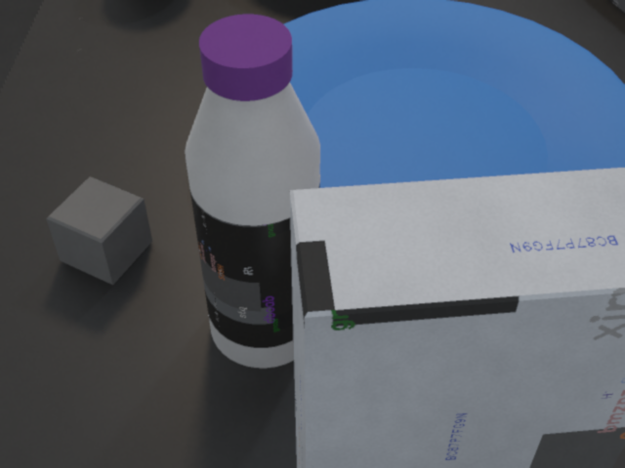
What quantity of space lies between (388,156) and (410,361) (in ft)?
0.890

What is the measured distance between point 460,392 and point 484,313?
0.104 feet

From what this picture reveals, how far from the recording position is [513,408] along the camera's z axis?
21.6cm

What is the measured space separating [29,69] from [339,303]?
39.5 centimetres

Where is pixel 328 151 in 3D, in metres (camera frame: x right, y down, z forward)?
(0.009, -0.045, 0.459)

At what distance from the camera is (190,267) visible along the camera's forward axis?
409 mm

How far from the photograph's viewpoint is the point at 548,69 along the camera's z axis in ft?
1.620

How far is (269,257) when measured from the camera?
1.041 feet

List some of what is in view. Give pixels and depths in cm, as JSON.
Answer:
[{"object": "bottle", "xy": [249, 185], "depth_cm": 29.1}]

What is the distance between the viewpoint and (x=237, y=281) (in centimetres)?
32.8

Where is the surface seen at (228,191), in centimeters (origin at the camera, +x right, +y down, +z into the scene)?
(-2.9, -1.5, 29.3)

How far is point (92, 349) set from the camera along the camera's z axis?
1.237 ft

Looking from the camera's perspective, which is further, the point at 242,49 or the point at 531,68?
the point at 531,68

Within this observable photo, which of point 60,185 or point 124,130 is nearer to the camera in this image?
point 60,185

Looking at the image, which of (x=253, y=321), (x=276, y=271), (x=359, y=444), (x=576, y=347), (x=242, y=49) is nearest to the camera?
(x=576, y=347)

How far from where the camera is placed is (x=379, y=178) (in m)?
0.445

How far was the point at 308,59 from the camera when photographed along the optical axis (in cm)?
50.2

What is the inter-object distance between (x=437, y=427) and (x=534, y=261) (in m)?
0.056
